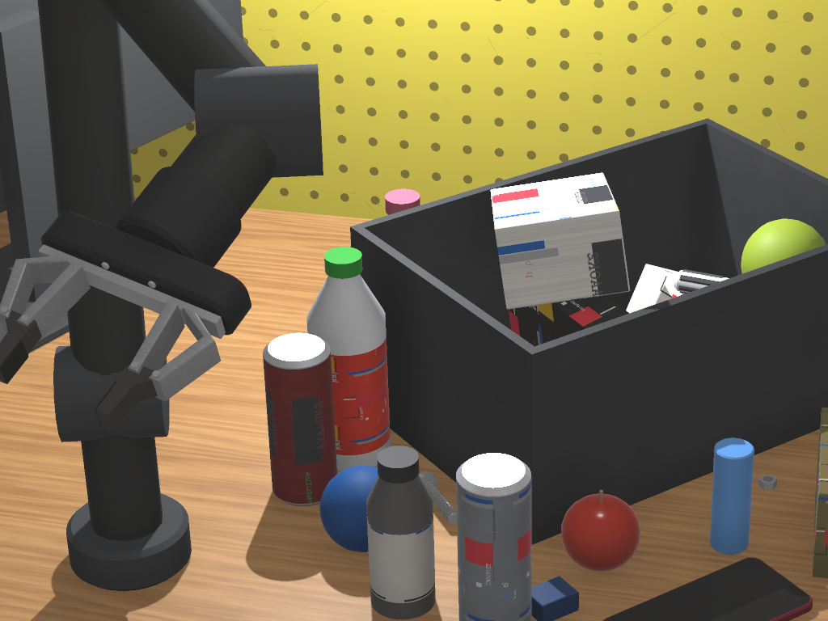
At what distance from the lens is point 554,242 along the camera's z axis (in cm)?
162.9

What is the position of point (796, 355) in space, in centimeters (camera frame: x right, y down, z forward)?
(31.1, 3.6, 171.7)

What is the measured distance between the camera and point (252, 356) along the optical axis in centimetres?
190.6

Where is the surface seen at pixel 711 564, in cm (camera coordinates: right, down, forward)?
(22.6, 19.3, 160.6)

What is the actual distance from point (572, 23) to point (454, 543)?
2.162ft

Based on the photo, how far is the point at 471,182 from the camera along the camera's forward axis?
2.20 metres

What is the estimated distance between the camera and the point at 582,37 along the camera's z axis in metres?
2.09

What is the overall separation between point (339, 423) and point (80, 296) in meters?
0.46

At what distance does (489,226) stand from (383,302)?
140mm

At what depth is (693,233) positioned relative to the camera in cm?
196.0

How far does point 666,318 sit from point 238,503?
1.230 ft

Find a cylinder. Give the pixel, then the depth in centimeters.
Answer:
(732, 496), 159.0 centimeters

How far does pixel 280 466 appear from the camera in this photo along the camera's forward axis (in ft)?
5.50

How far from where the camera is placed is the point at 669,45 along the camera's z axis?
207.5 centimetres

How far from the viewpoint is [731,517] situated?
1.60 meters

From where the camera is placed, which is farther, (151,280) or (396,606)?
(396,606)

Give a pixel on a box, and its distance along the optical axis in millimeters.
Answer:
(559, 241), 1629 millimeters

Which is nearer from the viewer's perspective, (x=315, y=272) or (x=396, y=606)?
(x=396, y=606)

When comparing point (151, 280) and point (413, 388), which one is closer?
point (151, 280)
